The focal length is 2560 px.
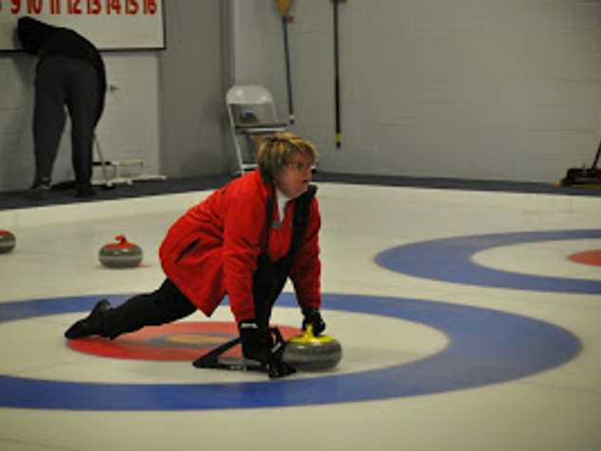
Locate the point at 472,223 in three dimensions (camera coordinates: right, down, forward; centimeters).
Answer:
(123, -2, 1830)

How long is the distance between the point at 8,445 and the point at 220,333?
11.0 ft

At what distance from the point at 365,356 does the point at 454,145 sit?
14.0m

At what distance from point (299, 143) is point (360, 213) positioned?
11.0 m

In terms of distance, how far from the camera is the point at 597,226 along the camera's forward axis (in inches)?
697

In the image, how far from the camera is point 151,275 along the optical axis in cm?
1376

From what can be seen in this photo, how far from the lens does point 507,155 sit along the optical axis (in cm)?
2262

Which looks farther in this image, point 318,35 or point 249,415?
point 318,35

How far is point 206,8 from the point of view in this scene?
24.8 metres

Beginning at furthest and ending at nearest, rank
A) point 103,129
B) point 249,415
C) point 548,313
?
point 103,129
point 548,313
point 249,415

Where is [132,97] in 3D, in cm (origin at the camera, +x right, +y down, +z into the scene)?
(-153, -117, 2345)

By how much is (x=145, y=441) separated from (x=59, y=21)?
48.1 ft

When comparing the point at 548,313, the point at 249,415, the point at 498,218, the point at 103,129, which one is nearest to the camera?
the point at 249,415

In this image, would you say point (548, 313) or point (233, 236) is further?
point (548, 313)

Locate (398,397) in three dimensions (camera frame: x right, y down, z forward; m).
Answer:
(0.31, 0.55, 8.16)

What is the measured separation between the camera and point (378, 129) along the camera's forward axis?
2428 cm

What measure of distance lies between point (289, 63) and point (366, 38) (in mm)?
1292

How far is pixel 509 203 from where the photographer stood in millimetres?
20430

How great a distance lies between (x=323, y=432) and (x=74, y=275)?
21.4 feet

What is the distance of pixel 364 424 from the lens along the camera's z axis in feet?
24.6

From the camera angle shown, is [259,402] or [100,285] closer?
[259,402]

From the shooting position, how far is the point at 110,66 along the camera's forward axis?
2288 centimetres

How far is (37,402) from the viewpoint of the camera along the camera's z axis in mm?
8074
